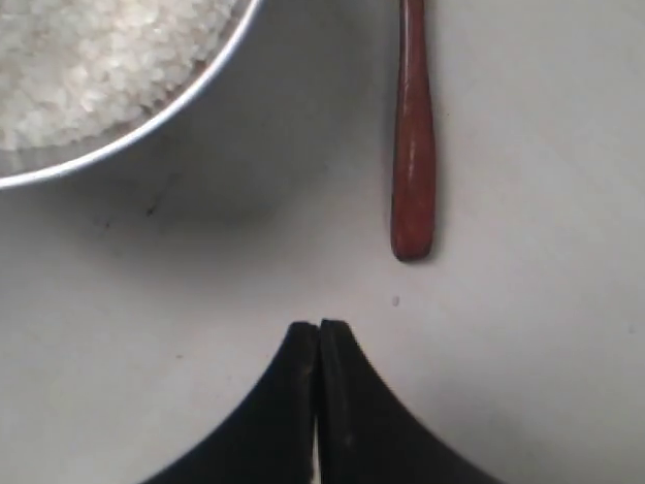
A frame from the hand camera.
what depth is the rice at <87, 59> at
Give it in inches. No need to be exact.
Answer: approximately 5 inches
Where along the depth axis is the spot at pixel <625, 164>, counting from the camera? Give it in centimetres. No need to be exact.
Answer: approximately 20 centimetres
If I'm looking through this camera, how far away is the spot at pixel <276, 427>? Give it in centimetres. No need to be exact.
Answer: approximately 8 centimetres
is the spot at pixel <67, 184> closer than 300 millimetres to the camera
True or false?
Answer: true
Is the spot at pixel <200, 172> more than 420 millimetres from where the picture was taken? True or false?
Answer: false
